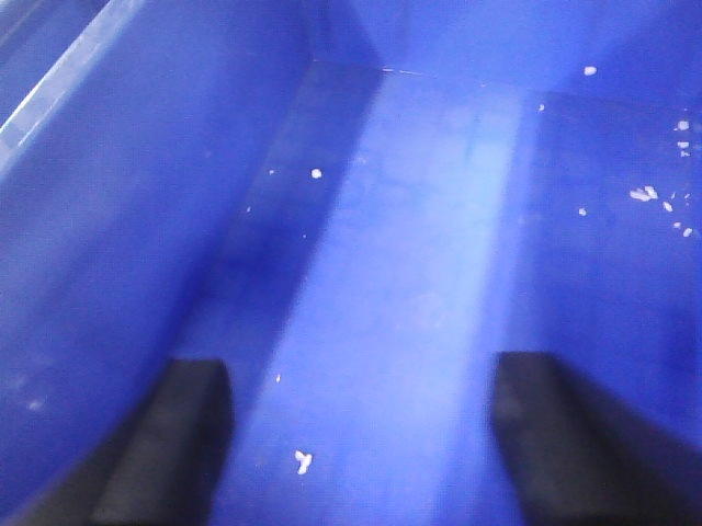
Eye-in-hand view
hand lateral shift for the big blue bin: 0.1 cm left.
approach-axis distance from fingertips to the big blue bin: 28.4 cm.
